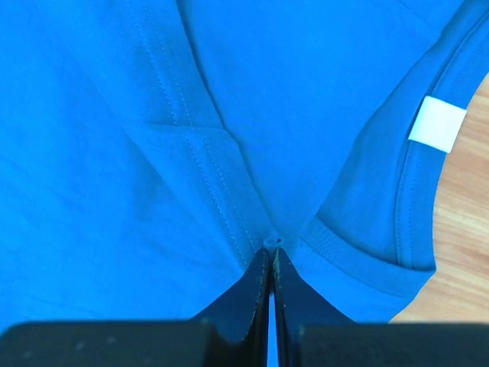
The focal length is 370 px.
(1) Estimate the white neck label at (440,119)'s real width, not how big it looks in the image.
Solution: 2.5 cm
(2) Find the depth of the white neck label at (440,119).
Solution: It's about 20.0 cm away.
